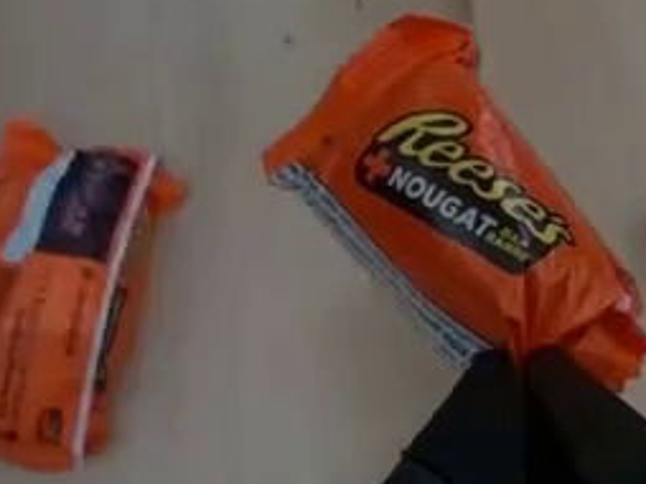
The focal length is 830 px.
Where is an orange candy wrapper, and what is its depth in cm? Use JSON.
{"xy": [426, 184], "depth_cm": 11.3}
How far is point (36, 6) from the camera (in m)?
0.219
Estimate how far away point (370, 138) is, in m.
0.119
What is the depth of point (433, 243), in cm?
11.1
